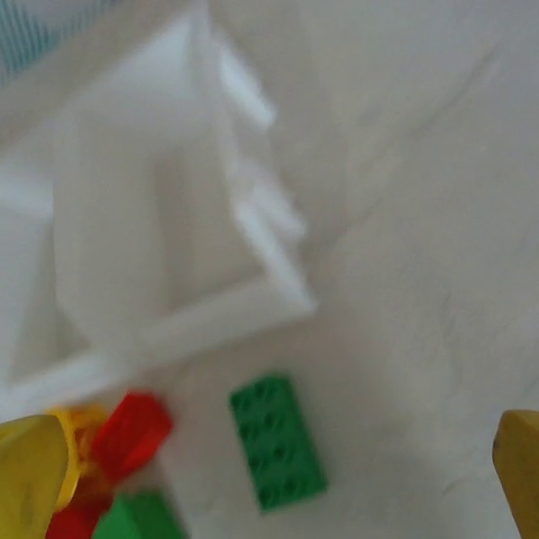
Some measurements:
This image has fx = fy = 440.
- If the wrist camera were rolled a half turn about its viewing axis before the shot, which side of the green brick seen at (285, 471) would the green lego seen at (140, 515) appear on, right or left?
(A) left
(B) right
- (B) right
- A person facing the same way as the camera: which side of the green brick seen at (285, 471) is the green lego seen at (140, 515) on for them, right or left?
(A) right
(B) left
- (B) left
